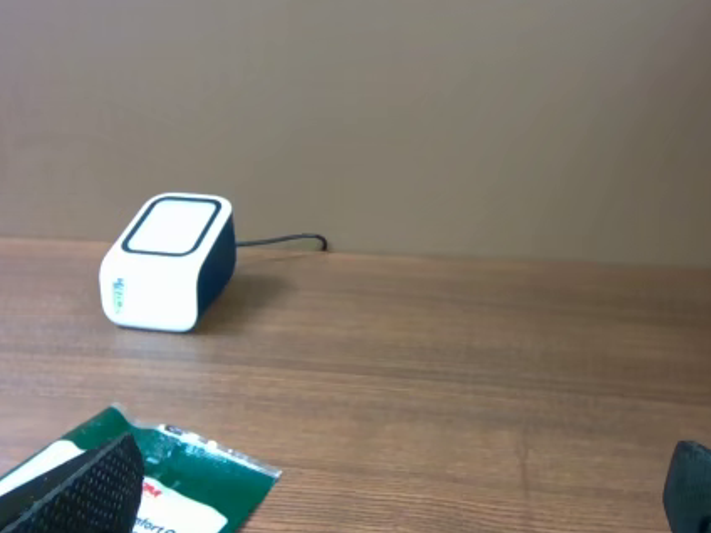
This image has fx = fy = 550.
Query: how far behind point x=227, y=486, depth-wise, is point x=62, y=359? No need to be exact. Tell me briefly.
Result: Around 131 millimeters deeper.
